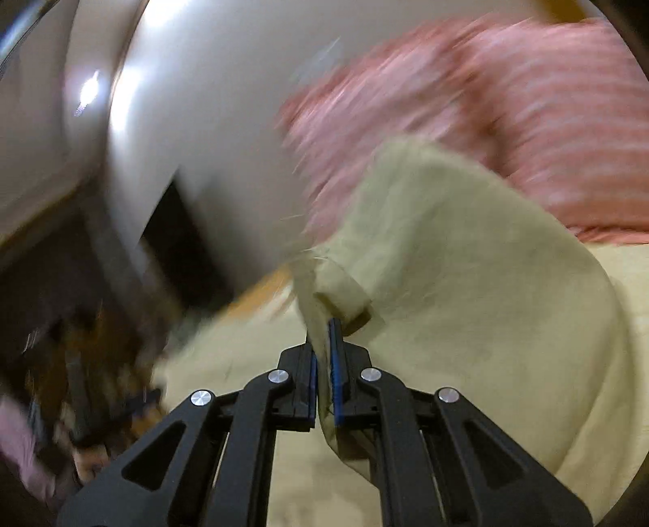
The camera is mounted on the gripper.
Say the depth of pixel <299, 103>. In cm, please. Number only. 55.8
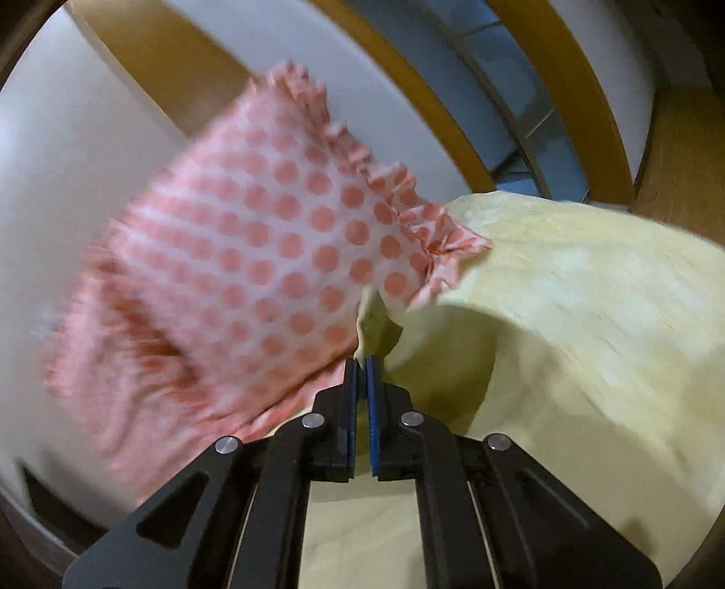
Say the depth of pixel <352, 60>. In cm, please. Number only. 39.3
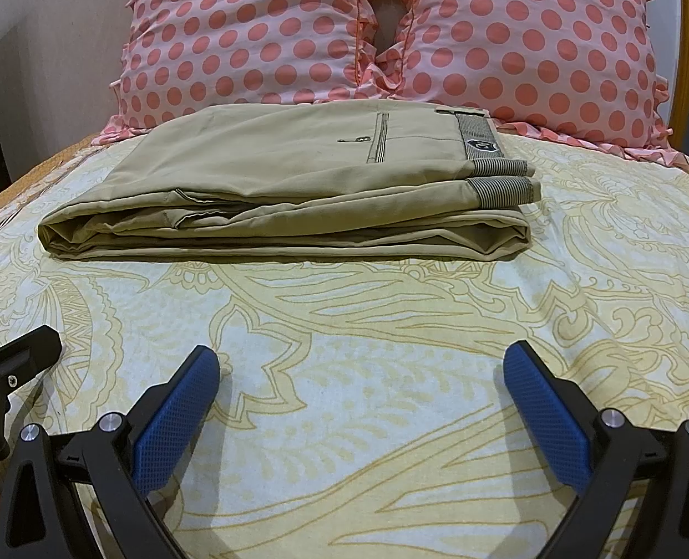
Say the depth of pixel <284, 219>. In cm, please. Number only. 15.8
